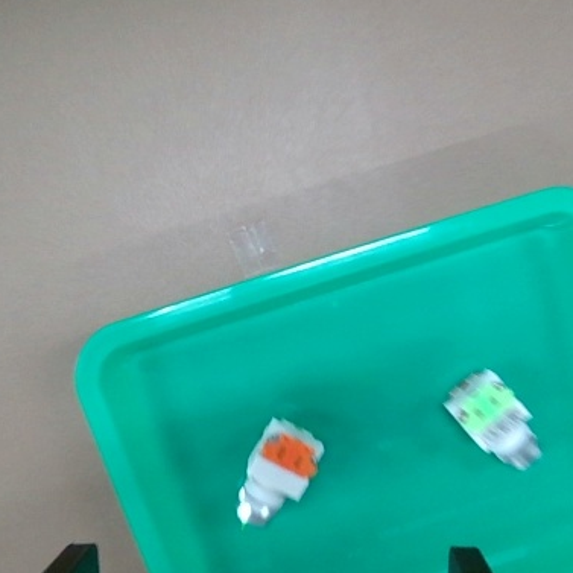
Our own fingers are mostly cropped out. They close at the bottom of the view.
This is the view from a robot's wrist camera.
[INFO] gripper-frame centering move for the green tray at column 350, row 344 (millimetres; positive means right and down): (34, -39)
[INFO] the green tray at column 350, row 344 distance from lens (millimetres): 376
